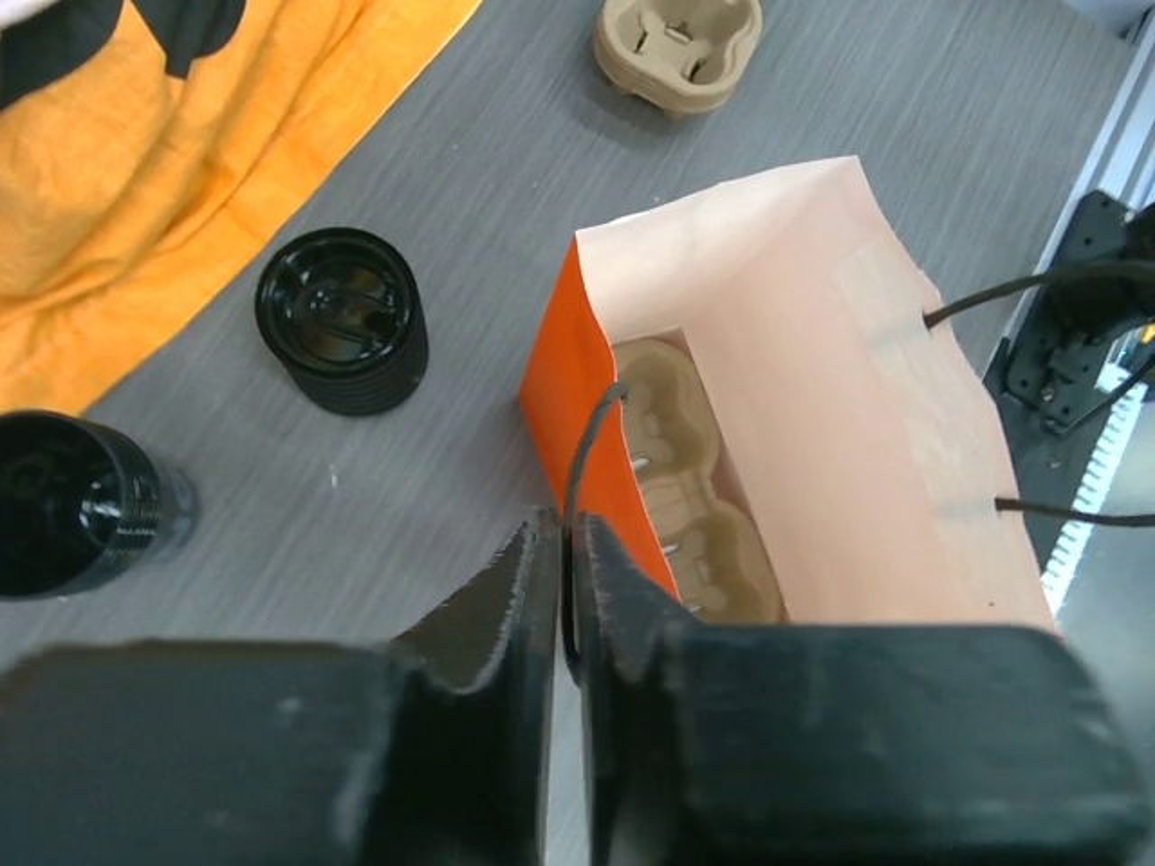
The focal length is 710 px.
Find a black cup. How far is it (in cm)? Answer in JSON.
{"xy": [91, 509], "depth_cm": 40.7}
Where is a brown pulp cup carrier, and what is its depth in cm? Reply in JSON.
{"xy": [679, 55], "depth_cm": 52.7}
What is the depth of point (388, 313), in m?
0.411
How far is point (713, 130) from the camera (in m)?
0.548
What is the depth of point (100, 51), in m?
0.333
